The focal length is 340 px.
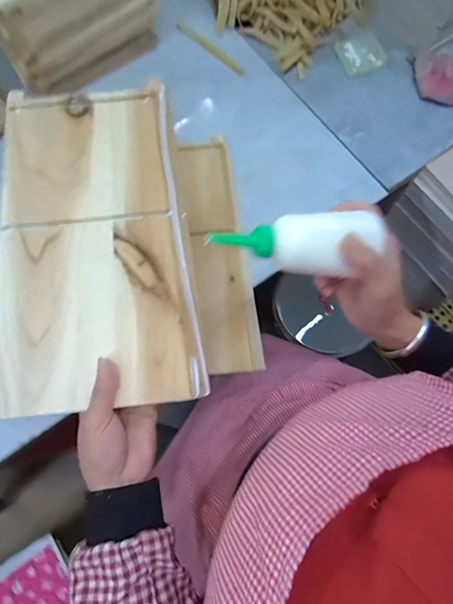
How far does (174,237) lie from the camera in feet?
1.250

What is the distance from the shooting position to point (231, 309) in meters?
0.479

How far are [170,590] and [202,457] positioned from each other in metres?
0.249

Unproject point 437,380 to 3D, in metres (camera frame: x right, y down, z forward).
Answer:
(0.164, 0.061, 0.261)

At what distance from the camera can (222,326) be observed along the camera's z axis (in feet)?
1.545

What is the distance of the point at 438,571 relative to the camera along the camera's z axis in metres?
0.160

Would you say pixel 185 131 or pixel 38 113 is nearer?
pixel 38 113

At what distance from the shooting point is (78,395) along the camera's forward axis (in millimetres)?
356

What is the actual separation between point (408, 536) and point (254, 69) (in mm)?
675

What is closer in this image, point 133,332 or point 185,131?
point 133,332

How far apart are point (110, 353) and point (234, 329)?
0.171 meters

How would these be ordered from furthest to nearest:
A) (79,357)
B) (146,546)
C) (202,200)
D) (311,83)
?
(311,83)
(202,200)
(79,357)
(146,546)

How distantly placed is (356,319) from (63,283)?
0.312m

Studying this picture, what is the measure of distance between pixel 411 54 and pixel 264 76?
26.2 centimetres

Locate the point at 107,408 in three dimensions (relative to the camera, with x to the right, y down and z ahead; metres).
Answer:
(-0.116, 0.103, 0.345)

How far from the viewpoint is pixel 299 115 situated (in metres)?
0.565

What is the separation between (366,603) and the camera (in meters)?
0.168

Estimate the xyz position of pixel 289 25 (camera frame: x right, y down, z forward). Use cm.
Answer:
(11.3, -49.7, 59.3)

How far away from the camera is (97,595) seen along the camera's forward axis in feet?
0.981

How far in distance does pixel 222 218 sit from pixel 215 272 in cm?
8.5

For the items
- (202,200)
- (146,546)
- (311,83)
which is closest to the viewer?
(146,546)

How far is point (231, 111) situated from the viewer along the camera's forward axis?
22.60 inches

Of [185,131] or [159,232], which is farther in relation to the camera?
[185,131]
